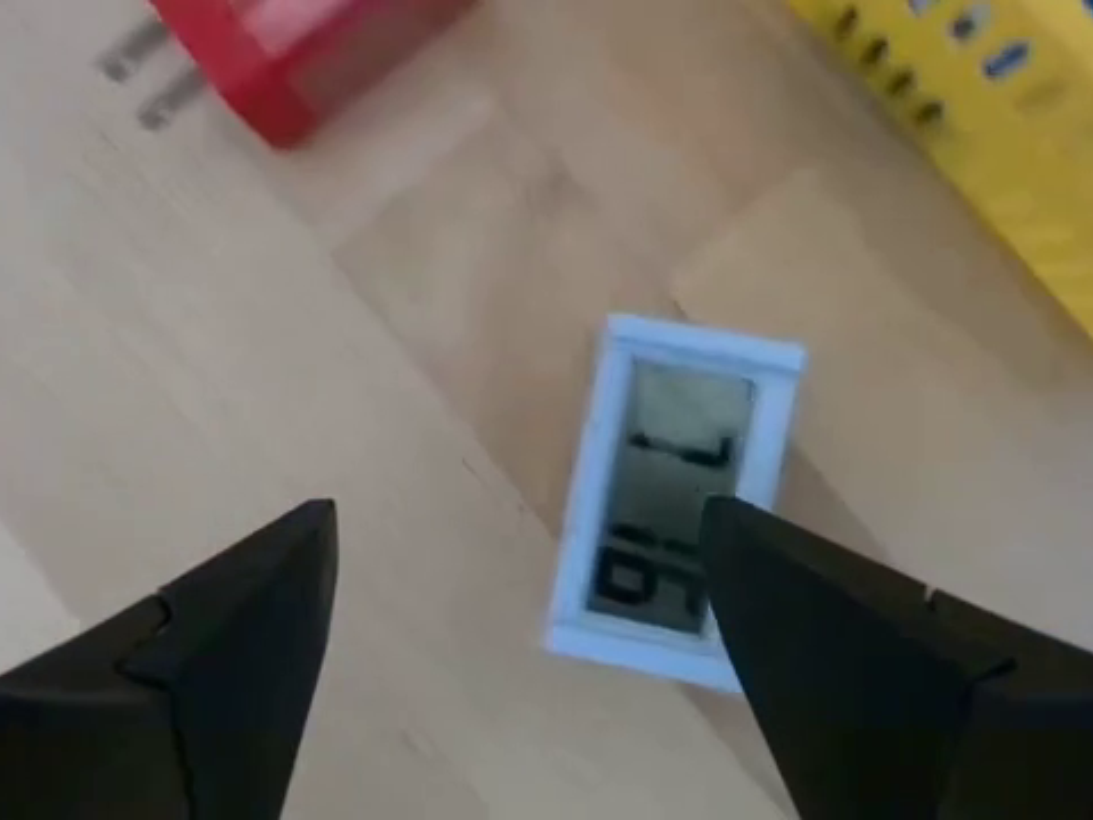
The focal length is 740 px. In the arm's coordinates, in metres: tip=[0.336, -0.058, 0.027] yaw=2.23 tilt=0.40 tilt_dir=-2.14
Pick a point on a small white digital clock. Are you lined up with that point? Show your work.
Small white digital clock: pixel (668, 513)
Spot straight below the gripper: (539, 500)
Error right in the image ≈ 0.024 m
Error up in the image ≈ -0.001 m
Image right, in the arm's axes = (cos(yaw), sin(yaw)) = (cos(2.23), sin(2.23)) = (-0.612, 0.790)
Image up, in the arm's axes = (-sin(yaw), cos(yaw)) = (-0.790, -0.612)
Move = error right × image right + error up × image up = 0.024 × (-0.612, 0.790) + (-0.001) × (-0.790, -0.612) = (-0.014, 0.020) m
Goal = tip + move = (0.336, -0.058) + (-0.014, 0.020) = (0.322, -0.038) m
Distance to move = √((-0.014)² + 0.020²) = 0.024 m
Lined up (within 0.02 m)? 0.024 ≥ 0.02, so no
